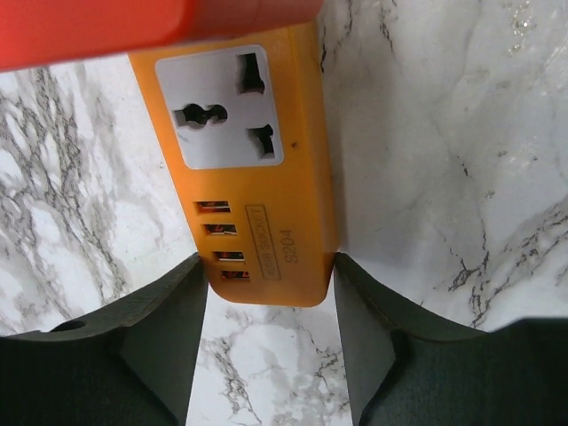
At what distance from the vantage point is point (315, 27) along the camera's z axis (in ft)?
0.353

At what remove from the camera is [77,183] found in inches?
7.70

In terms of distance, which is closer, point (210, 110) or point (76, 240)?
point (210, 110)

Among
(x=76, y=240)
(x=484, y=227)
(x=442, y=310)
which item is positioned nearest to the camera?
(x=484, y=227)

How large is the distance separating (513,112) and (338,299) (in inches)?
3.36

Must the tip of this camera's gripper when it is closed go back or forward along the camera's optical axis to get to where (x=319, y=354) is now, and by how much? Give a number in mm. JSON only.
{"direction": "forward", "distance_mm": 56}

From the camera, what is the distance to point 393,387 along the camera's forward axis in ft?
0.220

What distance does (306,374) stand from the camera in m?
0.221

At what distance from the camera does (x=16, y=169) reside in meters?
0.209

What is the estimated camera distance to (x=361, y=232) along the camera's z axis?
0.148 meters

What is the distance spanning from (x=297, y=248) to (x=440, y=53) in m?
0.076

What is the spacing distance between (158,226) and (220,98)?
11.4cm

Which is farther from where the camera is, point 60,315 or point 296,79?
point 60,315

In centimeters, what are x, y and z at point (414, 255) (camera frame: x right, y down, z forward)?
(5.3, 1.6, 14.4)

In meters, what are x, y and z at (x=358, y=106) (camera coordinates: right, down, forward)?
(0.024, -0.038, 0.119)

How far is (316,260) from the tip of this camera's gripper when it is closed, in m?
0.029

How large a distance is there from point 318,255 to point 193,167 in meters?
0.052

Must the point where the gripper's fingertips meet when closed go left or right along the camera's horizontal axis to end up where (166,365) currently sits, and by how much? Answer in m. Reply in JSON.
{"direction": "left", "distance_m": 0.026}

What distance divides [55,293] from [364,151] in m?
0.285

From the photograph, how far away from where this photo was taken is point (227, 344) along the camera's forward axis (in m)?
0.235

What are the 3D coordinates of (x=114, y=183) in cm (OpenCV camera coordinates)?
(-9.3, -1.8, 18.5)

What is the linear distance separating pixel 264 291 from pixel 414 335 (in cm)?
8.3

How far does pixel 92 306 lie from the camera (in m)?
0.275

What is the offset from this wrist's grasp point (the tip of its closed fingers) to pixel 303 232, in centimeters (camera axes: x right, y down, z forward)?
(1.2, -1.3, -2.9)

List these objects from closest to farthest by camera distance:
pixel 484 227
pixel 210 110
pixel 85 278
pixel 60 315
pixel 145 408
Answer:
pixel 145 408 < pixel 210 110 < pixel 484 227 < pixel 85 278 < pixel 60 315

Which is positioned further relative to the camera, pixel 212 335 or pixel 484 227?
pixel 212 335

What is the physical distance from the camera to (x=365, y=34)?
0.107 m
